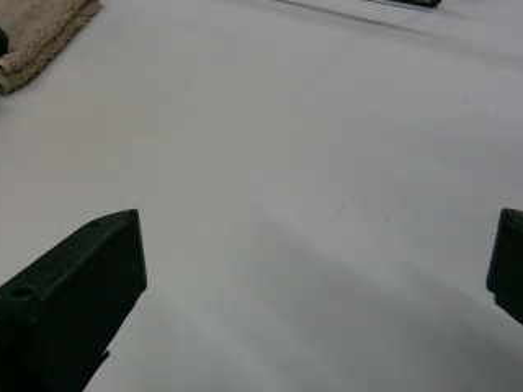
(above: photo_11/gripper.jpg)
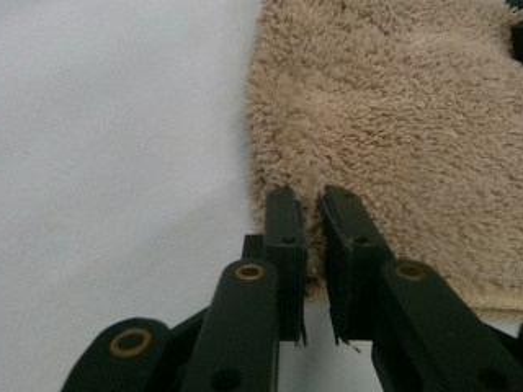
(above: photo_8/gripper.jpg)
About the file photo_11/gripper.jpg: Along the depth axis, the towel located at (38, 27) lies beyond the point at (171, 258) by 142 mm.
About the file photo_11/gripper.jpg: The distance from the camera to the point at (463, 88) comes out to 168 mm.
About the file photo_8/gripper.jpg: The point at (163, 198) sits 113 mm from the camera.
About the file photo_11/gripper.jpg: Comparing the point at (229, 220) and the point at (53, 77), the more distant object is the point at (53, 77).
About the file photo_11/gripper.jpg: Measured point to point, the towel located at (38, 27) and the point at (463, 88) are 320 mm apart.
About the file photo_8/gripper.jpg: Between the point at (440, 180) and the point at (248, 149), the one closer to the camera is the point at (440, 180).
